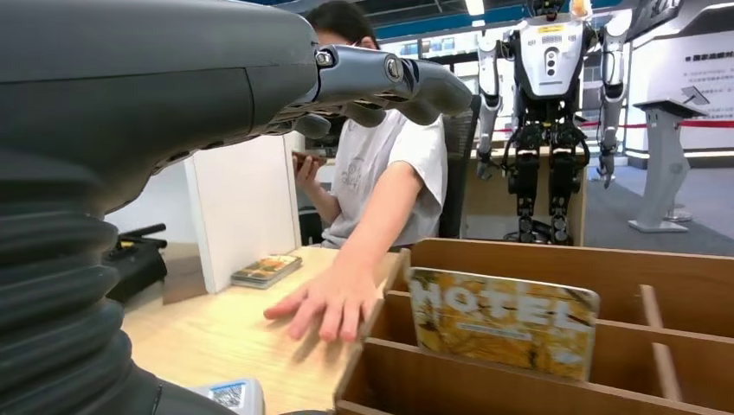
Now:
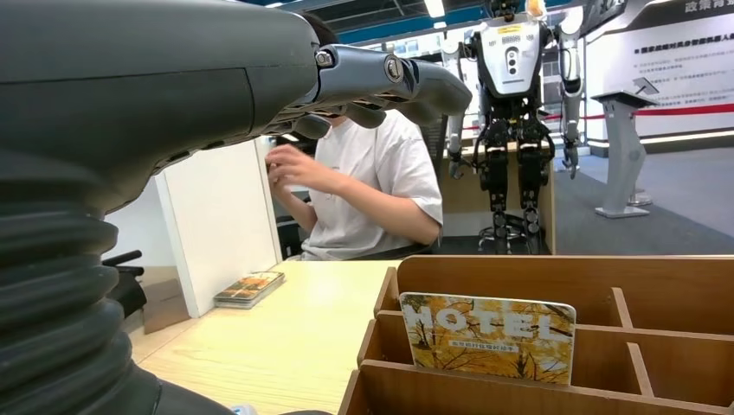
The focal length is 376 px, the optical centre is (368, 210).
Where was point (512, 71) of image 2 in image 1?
[551, 72]
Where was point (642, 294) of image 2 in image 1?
[675, 294]
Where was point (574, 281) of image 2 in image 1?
[599, 275]
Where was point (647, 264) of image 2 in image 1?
[682, 262]
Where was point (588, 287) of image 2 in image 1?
[613, 283]
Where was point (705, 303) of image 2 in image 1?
out of view
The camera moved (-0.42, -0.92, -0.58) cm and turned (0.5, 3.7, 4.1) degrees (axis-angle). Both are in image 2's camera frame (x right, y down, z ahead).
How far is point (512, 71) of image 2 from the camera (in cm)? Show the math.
Match in image 1: (551, 72)
Lens distortion: small
Corrected for the turn = (551, 72) rotated by (-0.5, -3.7, -4.1) degrees = (512, 68)
Disparity in y = 68 − 71 = -3 px, too small to triangulate
Depth by eye ≈ 152.4 cm
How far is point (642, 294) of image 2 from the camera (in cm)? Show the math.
Match in image 1: (675, 294)
Lens distortion: small
Corrected for the turn = (675, 294) rotated by (-0.5, -3.7, -4.1) degrees = (642, 273)
Disparity in y = 273 − 294 = -21 px
Pixels from centre = 273 − 210 = 63 px
Depth = (focal length × move down − pixels from centre × move ahead) ÷ disparity = (376 × (-0.92) − 63 × (-0.58)) ÷ (-21) = (-345.92 − (-36.54)) ÷ (-21) = -309.38 ÷ (-21) = 14.7 cm
